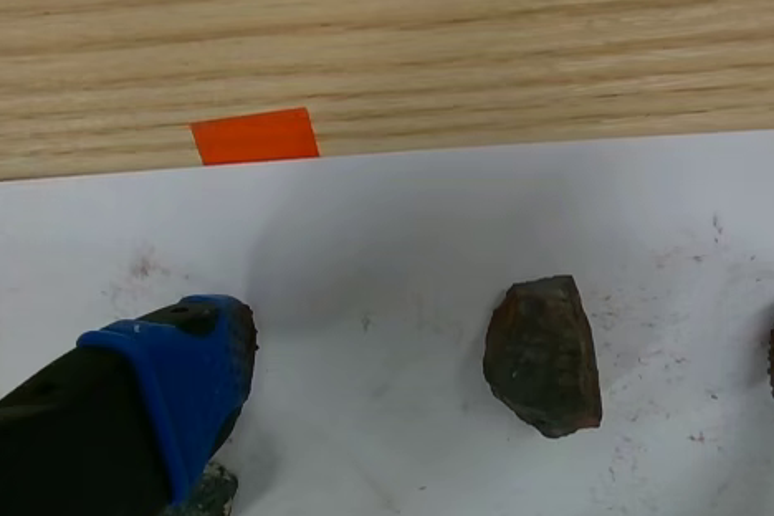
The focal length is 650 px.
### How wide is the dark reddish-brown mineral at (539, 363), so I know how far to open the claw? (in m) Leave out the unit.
0.019

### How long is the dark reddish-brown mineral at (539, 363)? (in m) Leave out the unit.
0.027

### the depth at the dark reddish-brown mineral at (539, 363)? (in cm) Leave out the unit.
10.3

